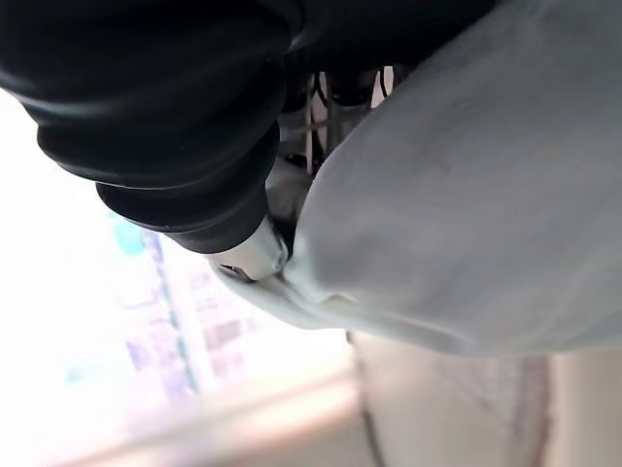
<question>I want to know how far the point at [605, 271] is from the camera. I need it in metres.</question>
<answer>The point at [605, 271] sits about 0.096 metres away.</answer>
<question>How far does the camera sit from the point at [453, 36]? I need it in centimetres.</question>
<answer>Maybe 7.3 centimetres.</answer>
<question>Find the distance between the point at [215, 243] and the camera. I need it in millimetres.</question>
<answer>Somewhere near 75 millimetres.</answer>
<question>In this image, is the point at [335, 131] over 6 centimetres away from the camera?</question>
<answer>yes</answer>
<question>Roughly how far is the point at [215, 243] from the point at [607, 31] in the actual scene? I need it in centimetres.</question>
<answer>I get 10.4 centimetres.</answer>
